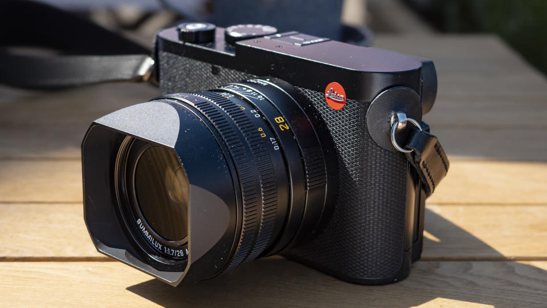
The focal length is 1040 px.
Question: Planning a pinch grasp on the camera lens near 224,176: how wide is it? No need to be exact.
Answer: 0.06 metres.

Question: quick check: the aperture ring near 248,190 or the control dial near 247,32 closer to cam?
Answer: The aperture ring.

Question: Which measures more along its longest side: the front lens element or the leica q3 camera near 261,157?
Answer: The leica q3 camera.

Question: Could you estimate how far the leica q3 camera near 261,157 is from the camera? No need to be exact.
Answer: 0.36 metres.

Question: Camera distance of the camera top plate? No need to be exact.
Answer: 0.38 metres.

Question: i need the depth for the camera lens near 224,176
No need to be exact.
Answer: 0.35 metres.

